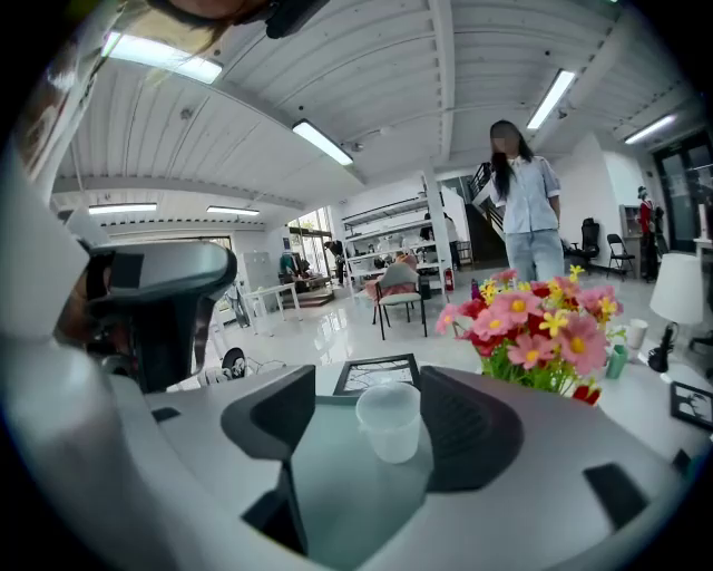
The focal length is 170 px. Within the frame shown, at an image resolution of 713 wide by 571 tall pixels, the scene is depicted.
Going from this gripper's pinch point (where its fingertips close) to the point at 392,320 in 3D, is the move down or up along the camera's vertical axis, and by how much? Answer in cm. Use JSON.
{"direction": "down", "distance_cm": 46.5}

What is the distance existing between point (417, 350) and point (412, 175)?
146.17 inches

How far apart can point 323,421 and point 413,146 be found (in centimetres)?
387.7

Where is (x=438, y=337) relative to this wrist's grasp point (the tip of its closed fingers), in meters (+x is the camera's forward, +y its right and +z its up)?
(1.495, 0.787, -0.494)

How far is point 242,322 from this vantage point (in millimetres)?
3466

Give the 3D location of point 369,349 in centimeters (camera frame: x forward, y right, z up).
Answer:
(167.4, 6.9, -67.9)

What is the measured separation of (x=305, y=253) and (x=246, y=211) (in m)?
2.385

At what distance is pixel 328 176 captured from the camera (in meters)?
3.305

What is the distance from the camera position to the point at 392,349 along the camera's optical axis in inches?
61.86

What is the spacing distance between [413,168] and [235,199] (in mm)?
3906

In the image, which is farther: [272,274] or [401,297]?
[272,274]

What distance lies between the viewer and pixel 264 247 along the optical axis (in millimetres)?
4939

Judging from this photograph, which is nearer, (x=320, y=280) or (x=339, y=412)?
(x=339, y=412)

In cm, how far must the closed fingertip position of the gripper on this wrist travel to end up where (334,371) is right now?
28.3

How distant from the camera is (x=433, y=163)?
302.8cm

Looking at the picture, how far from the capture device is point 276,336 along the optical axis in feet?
8.358

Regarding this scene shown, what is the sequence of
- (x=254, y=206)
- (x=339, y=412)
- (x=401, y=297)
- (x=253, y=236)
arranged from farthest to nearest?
(x=253, y=236) > (x=254, y=206) > (x=401, y=297) > (x=339, y=412)

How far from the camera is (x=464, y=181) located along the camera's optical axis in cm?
708.9

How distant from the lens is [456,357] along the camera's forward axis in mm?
1212

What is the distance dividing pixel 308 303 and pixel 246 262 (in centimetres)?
215.9

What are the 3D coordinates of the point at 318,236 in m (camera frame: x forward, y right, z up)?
(5.506, -1.522, 1.615)

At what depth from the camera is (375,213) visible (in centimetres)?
337.4

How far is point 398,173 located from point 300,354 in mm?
4017

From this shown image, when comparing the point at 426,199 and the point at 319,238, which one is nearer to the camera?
the point at 426,199

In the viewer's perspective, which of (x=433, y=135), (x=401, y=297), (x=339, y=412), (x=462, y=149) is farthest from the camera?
(x=462, y=149)

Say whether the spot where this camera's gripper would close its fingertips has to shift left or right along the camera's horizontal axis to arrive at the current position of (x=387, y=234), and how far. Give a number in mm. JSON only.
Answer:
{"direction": "right", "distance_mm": 534}

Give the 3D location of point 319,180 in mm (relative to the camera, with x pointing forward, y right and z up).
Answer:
(3380, -984, 2358)
